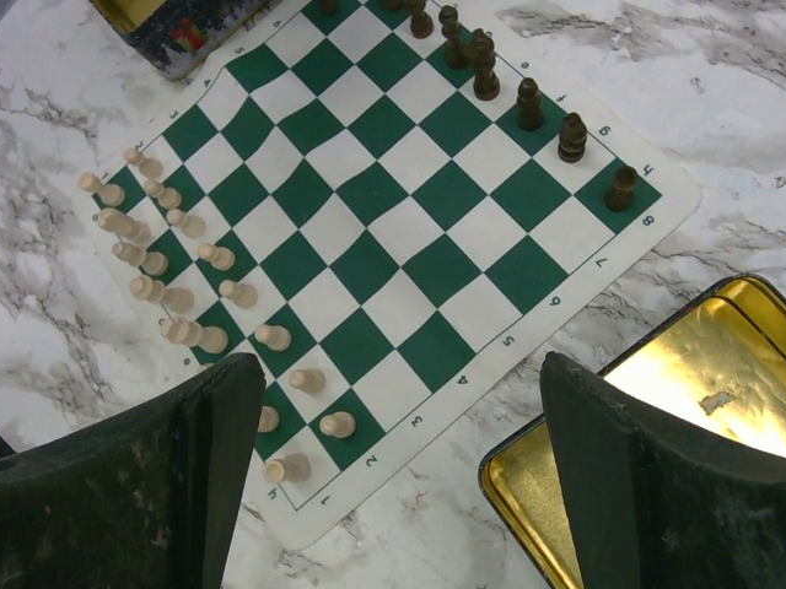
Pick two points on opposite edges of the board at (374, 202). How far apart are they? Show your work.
True size ≈ 32.9 cm
Endpoints: (180, 373), (540, 56)
Size in pixels = √((540 - 180)² + (373 - 56)²) = 480 px
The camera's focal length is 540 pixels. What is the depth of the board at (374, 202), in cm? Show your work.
Distance from the camera = focal length · true size / size in pixels = 540 · 32.9 / 480 = 37.0 cm
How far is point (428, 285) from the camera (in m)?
0.340
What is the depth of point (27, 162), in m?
0.447
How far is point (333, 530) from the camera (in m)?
0.321
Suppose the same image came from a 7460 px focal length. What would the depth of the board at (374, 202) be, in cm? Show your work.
Distance from the camera = focal length · true size / size in pixels = 7460 · 32.9 / 480 = 511.3 cm
